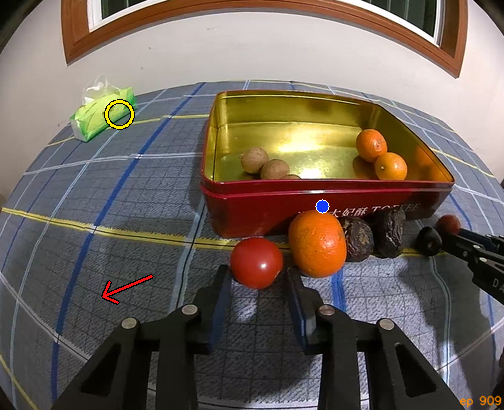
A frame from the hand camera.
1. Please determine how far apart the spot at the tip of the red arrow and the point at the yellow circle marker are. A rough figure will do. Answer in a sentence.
The spot at the tip of the red arrow and the point at the yellow circle marker sit about 36 centimeters from each other.
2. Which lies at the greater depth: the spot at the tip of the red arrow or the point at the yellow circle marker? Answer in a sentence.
Of the spot at the tip of the red arrow and the point at the yellow circle marker, the one farther from the camera is the point at the yellow circle marker.
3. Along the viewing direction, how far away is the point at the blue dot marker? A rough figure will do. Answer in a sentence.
The depth of the point at the blue dot marker is 13 centimeters.
